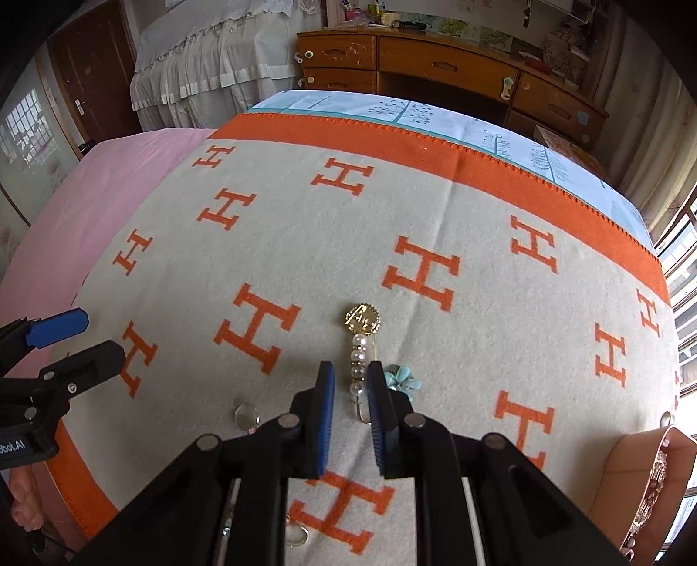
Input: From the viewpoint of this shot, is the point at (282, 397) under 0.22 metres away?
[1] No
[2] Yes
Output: 2
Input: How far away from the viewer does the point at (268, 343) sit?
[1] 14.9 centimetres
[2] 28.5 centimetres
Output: 1
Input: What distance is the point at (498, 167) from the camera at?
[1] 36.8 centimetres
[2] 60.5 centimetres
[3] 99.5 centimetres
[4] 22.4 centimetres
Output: 4
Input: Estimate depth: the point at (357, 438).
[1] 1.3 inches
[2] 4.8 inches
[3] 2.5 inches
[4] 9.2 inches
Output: 2
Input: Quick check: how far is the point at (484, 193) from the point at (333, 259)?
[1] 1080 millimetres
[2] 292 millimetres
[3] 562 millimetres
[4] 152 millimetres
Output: 4
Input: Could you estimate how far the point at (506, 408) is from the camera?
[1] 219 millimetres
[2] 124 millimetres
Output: 2
